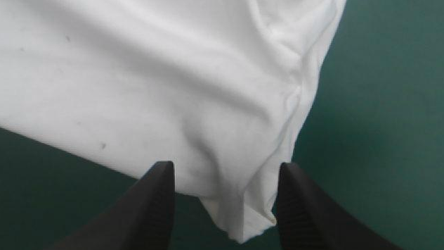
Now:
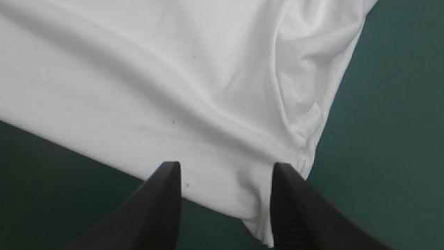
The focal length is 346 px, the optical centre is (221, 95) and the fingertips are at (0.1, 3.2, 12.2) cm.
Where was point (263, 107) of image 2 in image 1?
out of view
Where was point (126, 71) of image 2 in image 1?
out of view
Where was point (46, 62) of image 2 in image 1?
out of view
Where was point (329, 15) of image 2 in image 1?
out of view
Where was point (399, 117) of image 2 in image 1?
out of view
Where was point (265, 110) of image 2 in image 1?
[220, 5]
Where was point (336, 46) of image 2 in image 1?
out of view
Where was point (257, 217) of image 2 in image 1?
[216, 195]
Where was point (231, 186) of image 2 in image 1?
[174, 144]
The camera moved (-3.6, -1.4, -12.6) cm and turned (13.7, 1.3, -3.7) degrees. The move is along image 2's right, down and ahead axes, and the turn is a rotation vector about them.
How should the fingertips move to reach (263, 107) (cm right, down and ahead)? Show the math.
Same point in image 1: out of view, so can't triangulate
Depth by eye ≈ 26.6 cm
Right of the camera = (x - centre x) * depth / focal length = (263 - 221) * 26.6 / 346 = 3.2 cm
Down from the camera = (y - centre y) * depth / focal length = (107 - 95) * 26.6 / 346 = 0.9 cm
Offset = (right, down, depth) - fingertips = (3.2, 0.9, 26.6) - (0.1, 3.2, 12.2) = (3.1, -2.3, 14.4) cm
Between the fingers? no
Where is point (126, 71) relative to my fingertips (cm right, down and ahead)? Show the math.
Same point in image 1: out of view, so can't triangulate
Depth by eye ≈ 30.3 cm
Right of the camera = (x - centre x) * depth / focal length = (126 - 221) * 30.3 / 346 = -8.3 cm
Down from the camera = (y - centre y) * depth / focal length = (71 - 95) * 30.3 / 346 = -2.1 cm
Offset = (right, down, depth) - fingertips = (-8.3, -2.1, 30.3) - (0.1, 3.2, 12.2) = (-8.4, -5.3, 18.1) cm
Between the fingers? no
